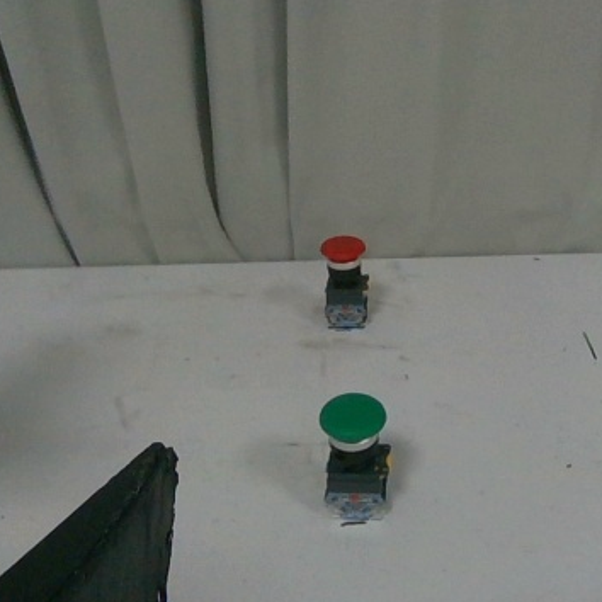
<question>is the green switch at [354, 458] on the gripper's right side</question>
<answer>Nope.</answer>
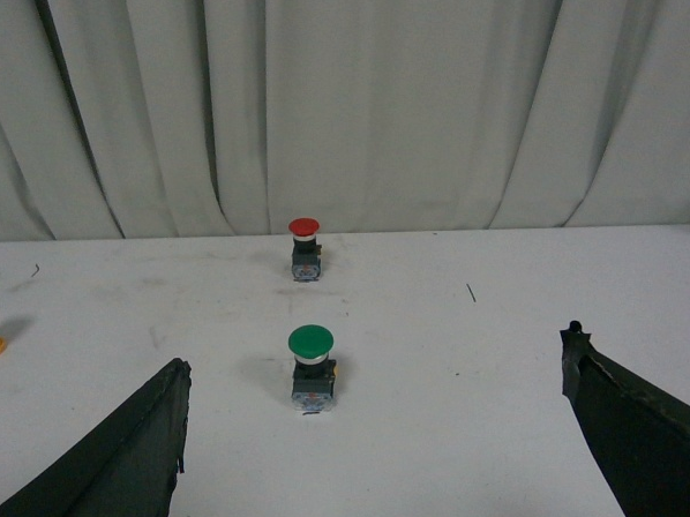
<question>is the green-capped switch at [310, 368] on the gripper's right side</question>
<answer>Nope.</answer>
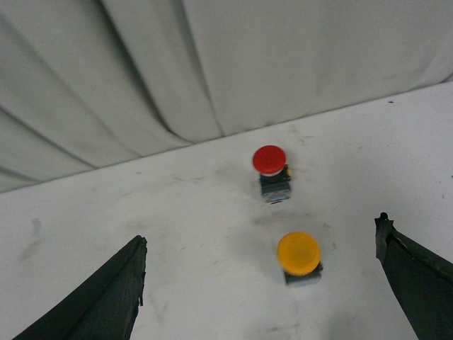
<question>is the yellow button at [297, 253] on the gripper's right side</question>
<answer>Yep.</answer>
